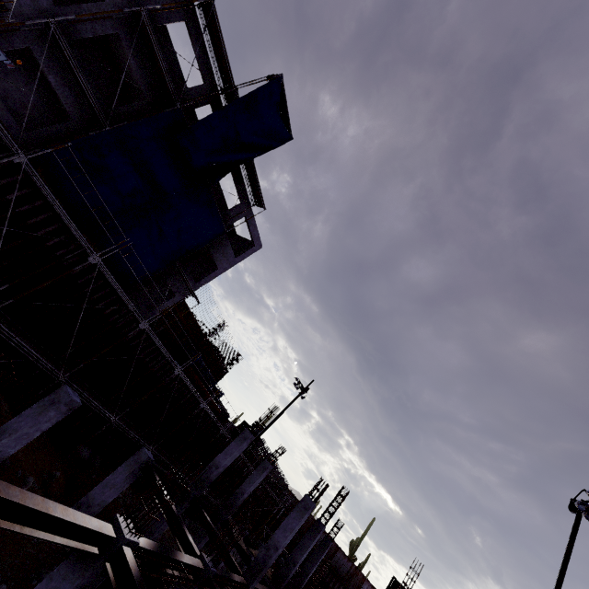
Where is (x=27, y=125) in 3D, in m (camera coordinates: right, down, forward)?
(-14.99, -9.47, 16.52)

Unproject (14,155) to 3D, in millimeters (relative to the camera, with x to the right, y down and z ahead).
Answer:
(-9835, -4893, 10336)

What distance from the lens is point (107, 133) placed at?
47.8 feet

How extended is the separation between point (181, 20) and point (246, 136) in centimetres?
647

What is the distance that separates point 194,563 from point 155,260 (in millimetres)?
15286

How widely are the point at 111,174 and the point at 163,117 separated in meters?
4.17

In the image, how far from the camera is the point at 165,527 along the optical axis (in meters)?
15.0

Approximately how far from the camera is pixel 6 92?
1556 cm

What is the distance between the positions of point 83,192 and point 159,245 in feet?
15.5

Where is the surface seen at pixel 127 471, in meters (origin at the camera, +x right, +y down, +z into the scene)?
(-6.85, 7.26, 12.07)

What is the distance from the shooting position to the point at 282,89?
20734 mm

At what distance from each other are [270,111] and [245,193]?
6.03 meters

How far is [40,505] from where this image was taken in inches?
188

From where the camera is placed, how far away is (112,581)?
18.8 ft

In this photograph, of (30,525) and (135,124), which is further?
(135,124)

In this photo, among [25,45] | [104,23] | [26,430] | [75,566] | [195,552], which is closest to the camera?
[75,566]

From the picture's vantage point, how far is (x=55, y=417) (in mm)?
9094

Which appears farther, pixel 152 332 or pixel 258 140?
pixel 258 140

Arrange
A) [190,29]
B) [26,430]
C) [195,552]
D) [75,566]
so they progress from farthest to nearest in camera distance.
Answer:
[190,29], [195,552], [26,430], [75,566]

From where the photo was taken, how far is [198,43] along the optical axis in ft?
56.8

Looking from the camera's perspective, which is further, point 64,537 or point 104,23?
point 104,23

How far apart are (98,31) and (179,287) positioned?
1479 centimetres

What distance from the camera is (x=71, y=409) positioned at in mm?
9328
